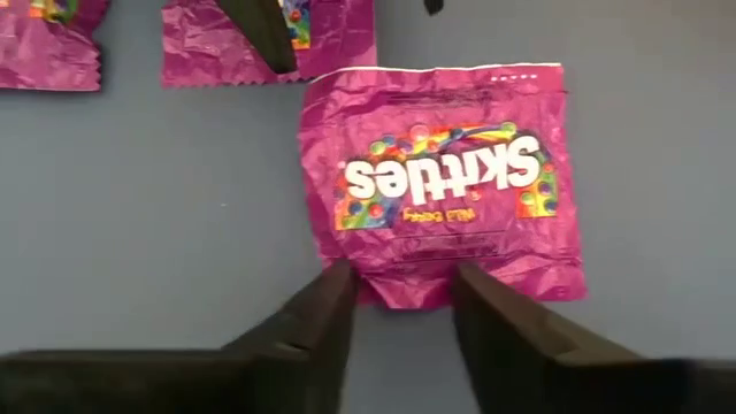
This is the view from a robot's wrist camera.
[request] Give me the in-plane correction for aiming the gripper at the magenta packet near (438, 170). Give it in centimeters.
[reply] 0.8 cm to the right and 2.9 cm up
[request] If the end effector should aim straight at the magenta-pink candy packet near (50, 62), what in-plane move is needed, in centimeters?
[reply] 10.8 cm to the left and 5.7 cm up
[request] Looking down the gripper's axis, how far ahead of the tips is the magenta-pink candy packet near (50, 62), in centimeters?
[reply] Roughly 2.5 cm
